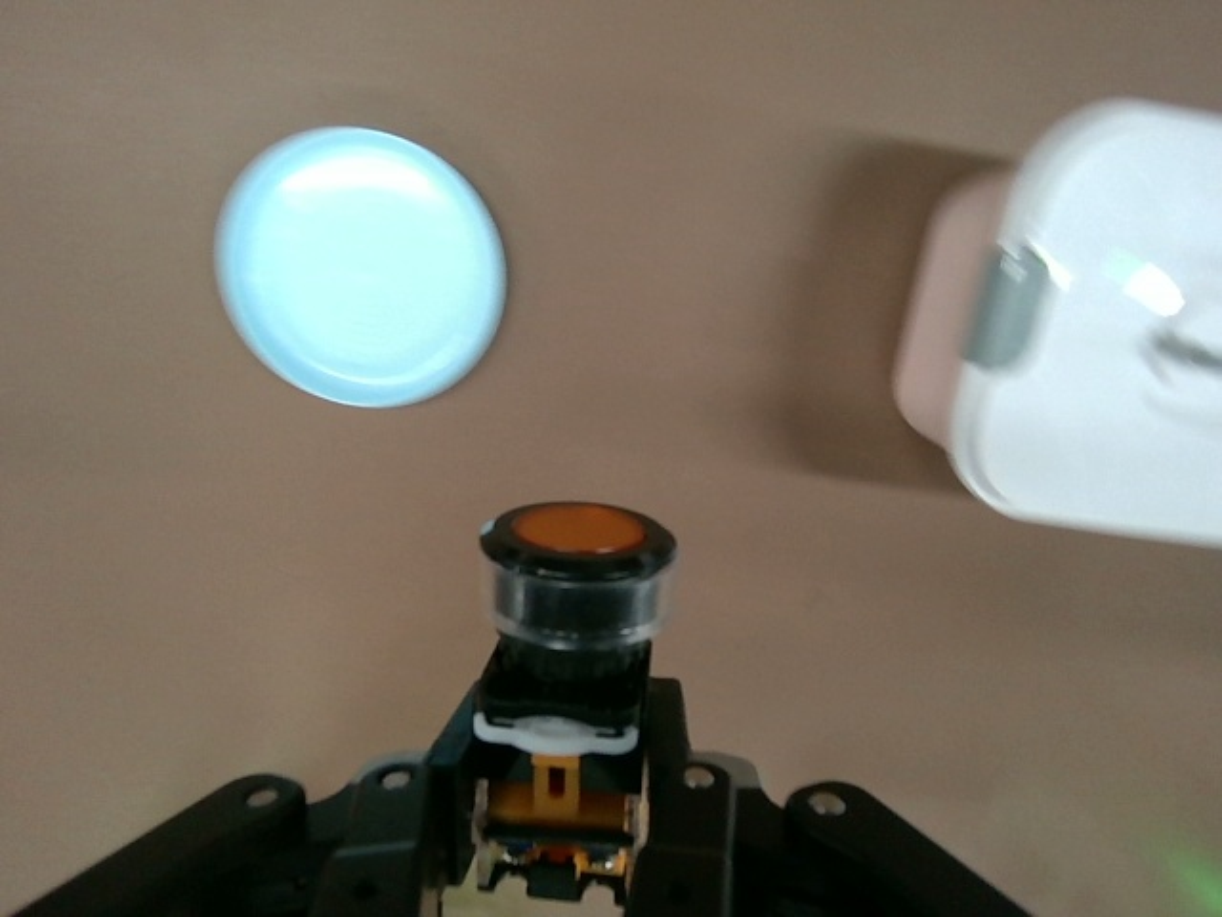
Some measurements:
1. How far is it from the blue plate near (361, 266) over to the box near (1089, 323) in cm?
The segment joining the blue plate near (361, 266) and the box near (1089, 323) has a length of 46.7 centimetres.
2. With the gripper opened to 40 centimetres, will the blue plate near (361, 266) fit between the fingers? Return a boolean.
true
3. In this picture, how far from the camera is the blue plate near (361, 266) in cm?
Looking through the camera, the blue plate near (361, 266) is about 51.9 centimetres away.
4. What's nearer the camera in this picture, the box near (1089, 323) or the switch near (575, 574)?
Looking at the box near (1089, 323) and the switch near (575, 574), the camera sits closer to the switch.
